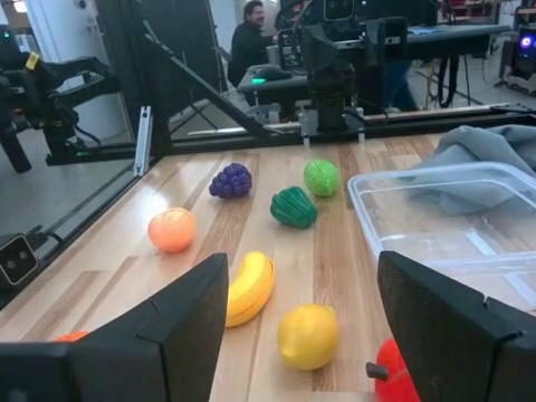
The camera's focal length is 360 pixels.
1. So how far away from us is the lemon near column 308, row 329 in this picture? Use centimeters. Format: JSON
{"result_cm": 25.0}
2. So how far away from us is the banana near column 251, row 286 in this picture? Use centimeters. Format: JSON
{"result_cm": 31.2}
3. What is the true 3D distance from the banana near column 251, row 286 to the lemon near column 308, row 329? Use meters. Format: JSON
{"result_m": 0.077}
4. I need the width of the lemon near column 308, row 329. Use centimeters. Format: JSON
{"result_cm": 4.3}
